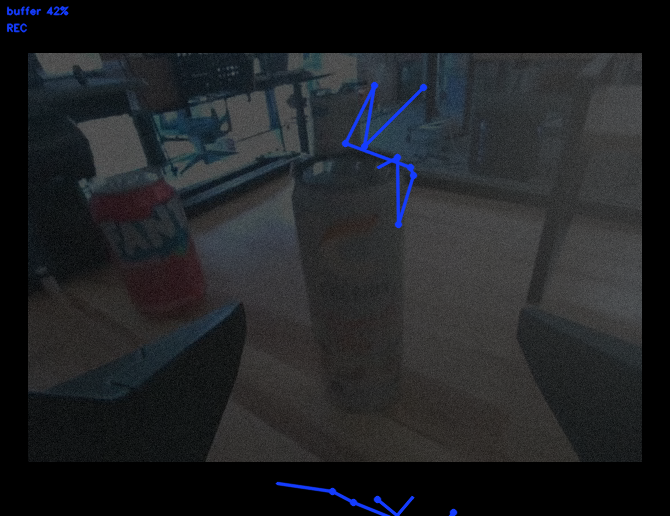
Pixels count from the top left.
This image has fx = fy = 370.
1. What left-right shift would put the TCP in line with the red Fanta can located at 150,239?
0.173 m to the left, roughly.
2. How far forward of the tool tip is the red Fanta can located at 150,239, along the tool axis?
Approximately 0.180 m.
